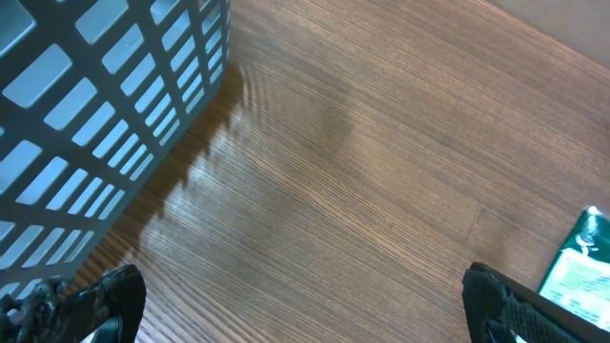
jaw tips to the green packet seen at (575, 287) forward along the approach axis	6.2 inches
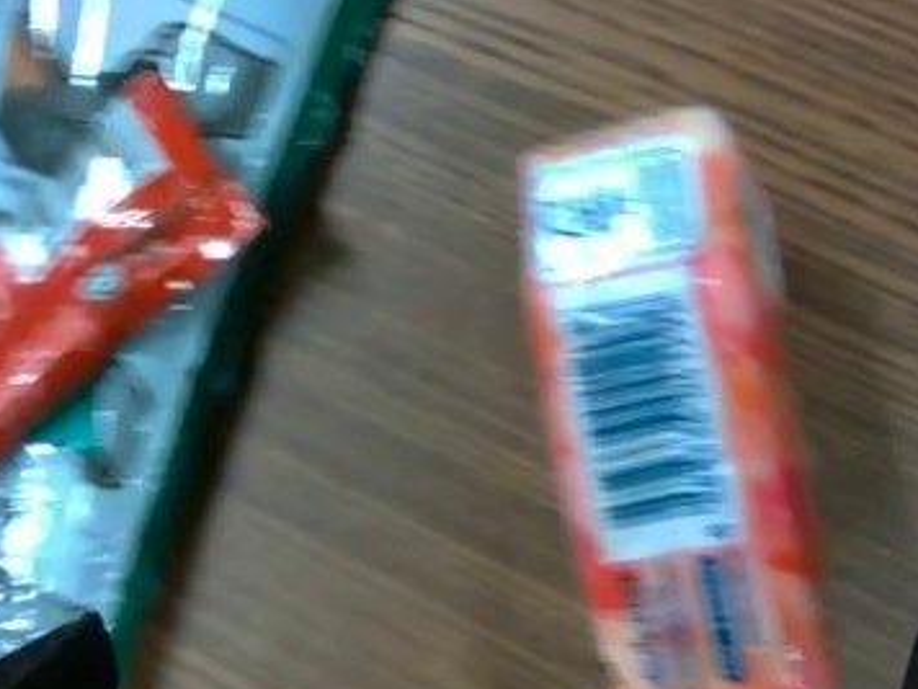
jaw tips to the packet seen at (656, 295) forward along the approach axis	0.5 inches
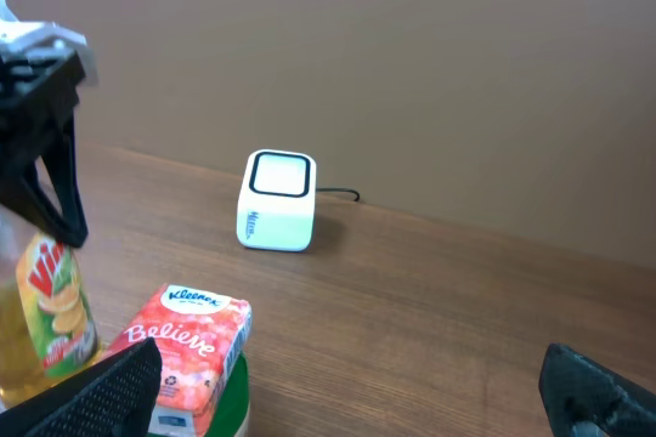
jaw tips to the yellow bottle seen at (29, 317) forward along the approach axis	3.5 inches
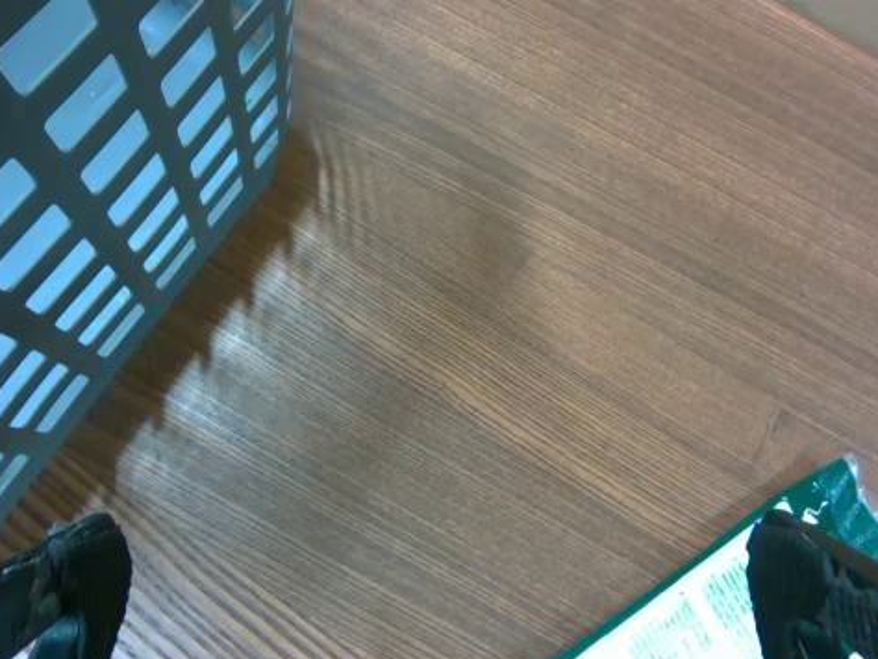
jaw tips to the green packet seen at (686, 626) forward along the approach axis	5.0 inches
